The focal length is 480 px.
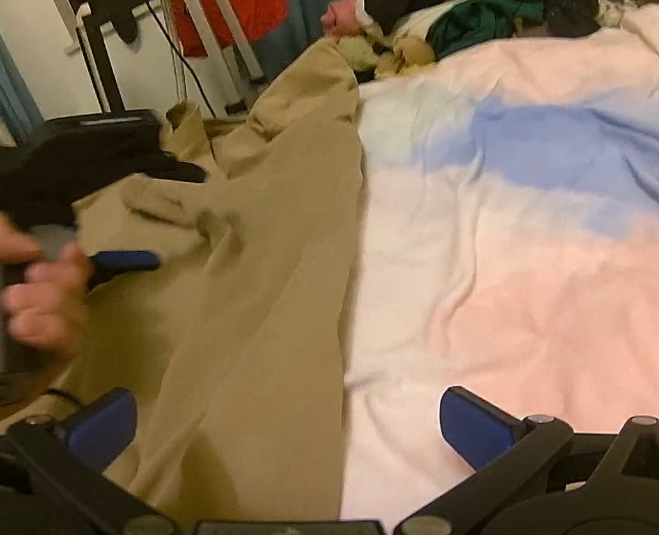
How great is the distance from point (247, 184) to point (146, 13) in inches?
55.41

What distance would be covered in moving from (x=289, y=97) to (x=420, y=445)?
368 mm

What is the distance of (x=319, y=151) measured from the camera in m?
0.404

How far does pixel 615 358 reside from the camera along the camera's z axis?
191 mm

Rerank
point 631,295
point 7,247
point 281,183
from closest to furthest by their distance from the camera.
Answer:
point 7,247
point 631,295
point 281,183

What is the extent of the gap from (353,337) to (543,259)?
0.393 feet

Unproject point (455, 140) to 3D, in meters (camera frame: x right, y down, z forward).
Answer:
(0.107, -0.107, 0.382)

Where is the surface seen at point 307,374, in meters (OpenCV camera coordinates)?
(-0.011, 0.054, 0.238)

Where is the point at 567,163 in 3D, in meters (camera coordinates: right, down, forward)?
(0.178, -0.077, 0.318)

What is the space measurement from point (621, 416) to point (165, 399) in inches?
9.11

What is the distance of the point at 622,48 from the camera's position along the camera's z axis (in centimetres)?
41.6

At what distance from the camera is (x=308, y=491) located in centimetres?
18.9

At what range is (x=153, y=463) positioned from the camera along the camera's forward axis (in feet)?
0.686

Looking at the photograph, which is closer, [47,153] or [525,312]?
[47,153]

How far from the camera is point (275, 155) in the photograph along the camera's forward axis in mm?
417

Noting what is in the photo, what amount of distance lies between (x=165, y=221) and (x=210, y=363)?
183 millimetres

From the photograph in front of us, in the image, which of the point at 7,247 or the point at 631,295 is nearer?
the point at 7,247

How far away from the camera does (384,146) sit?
1.347 ft

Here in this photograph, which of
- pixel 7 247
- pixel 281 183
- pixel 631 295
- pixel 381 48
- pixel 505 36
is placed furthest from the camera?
pixel 381 48

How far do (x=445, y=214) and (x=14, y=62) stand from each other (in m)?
1.933

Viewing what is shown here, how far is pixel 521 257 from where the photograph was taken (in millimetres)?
265

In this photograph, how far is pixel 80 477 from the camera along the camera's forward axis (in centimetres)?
6.4
